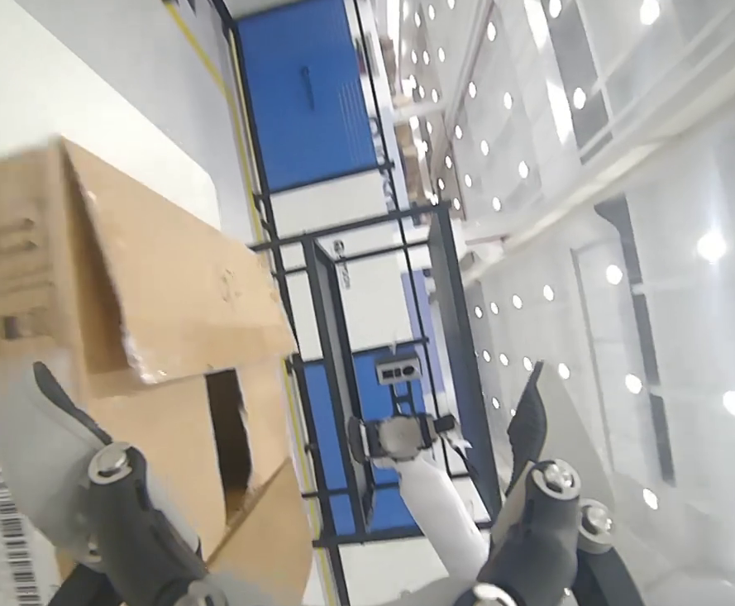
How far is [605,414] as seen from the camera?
16.727ft

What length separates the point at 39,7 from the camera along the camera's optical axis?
1265mm

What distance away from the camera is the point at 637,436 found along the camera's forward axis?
4.717 metres

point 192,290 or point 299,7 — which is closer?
point 192,290

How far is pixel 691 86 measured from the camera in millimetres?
3880

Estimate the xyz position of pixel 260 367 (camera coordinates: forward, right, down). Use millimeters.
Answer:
(400, -110, 66)

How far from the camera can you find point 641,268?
4.722m

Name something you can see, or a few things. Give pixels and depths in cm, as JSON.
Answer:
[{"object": "box", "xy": [108, 295], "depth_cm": 18.1}]

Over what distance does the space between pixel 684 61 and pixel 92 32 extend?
490.9 cm

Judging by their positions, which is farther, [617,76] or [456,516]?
[617,76]

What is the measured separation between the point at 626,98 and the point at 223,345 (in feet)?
17.972

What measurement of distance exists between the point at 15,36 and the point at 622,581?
0.553 metres

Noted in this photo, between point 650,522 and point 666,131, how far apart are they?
4347 mm

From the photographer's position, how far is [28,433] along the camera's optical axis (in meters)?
0.074

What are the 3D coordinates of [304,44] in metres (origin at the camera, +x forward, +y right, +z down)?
(3.362, -0.511, -2.093)

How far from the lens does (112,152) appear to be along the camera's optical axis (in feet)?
1.550

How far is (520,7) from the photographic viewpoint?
467.6cm

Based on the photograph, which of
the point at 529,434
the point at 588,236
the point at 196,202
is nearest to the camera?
the point at 529,434
